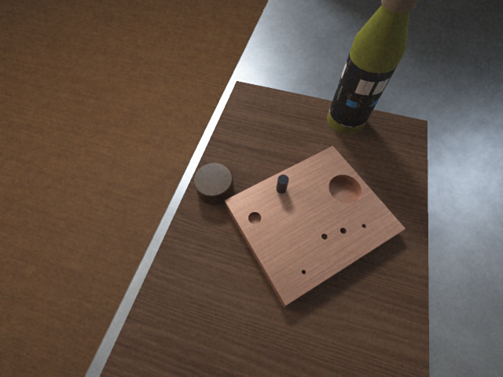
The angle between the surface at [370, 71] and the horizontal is 89°.
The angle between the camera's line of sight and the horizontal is 62°.
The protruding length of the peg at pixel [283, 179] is 1 in.
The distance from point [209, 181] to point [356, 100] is 8 in.
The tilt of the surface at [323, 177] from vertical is 90°.
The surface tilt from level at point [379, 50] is 68°.
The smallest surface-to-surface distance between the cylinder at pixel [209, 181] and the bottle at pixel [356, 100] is 6 in.
